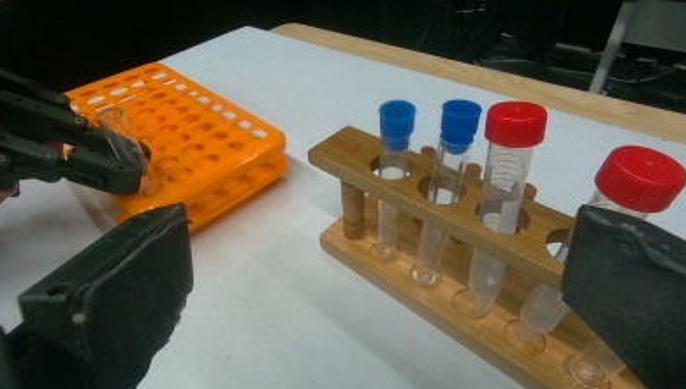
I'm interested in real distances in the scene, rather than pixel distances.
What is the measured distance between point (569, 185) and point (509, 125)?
0.206m

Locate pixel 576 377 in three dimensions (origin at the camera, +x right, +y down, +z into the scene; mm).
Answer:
(110, 87, 181)

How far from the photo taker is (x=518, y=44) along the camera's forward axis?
199.3 cm

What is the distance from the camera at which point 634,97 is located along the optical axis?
1.573 m

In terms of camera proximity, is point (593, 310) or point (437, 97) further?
point (437, 97)

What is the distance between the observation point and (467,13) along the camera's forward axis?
171.1cm

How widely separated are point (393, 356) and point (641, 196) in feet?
0.475

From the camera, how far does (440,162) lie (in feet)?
0.572

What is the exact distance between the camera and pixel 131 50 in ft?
3.569

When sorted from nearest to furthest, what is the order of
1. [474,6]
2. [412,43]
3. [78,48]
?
[78,48], [412,43], [474,6]

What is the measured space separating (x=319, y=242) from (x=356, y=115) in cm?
17.8

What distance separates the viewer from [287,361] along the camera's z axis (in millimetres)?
212

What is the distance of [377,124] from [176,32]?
107.0 cm

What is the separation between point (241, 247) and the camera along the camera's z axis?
0.278 meters

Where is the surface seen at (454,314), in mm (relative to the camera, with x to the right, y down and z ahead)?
(61, 66, 211)

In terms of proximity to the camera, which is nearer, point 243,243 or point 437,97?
point 243,243

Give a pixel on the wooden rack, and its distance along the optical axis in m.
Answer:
(423,205), 0.175 m

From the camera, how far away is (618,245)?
71 millimetres
